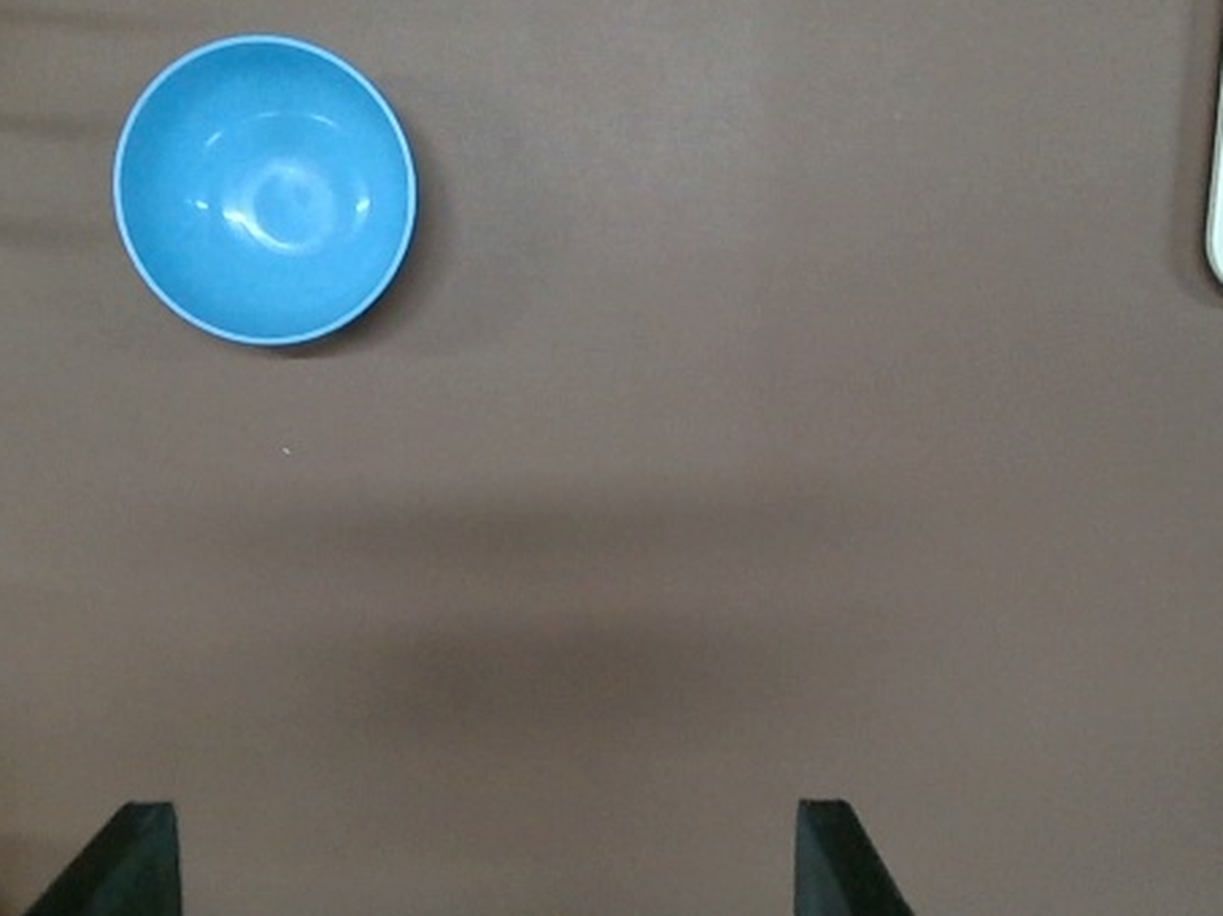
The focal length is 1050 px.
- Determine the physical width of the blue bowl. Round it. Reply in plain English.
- To fit around the blue bowl, the fingers should spread 5 in.
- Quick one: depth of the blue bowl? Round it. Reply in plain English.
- In camera coordinates, the blue bowl has a depth of 20 in.
